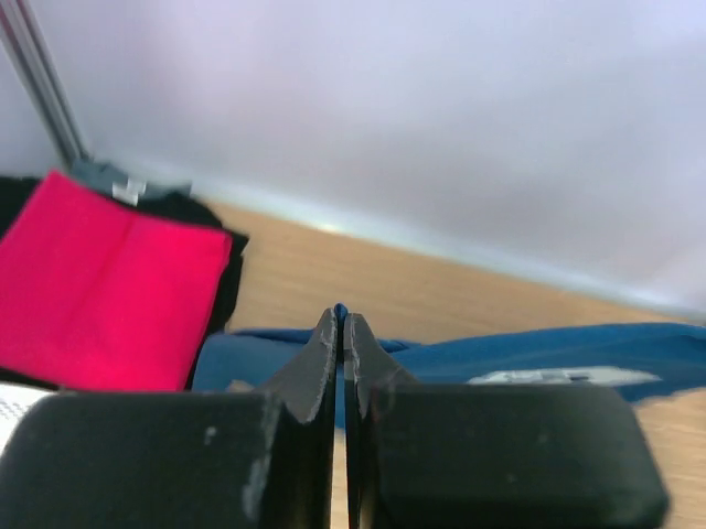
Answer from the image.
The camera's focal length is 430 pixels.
Distance of pixel (3, 425) from the lens in millimetres?
=> 461 millimeters
How far is pixel (41, 335) to pixel (643, 142) in millimetres?
=> 709 millimeters
How far would I have to move to get from pixel (160, 324) to pixel (406, 96) in a straight line in millimetres?
=> 385 millimeters
Looking at this photo, what's the depth of pixel (406, 96) in millimetres?
=> 503 millimeters
Give me the depth of pixel (644, 112). Answer in millimetres.
=> 479 millimeters
Find the distance between pixel (41, 335) and the camera. Answer in millimetres.
=> 441 millimeters
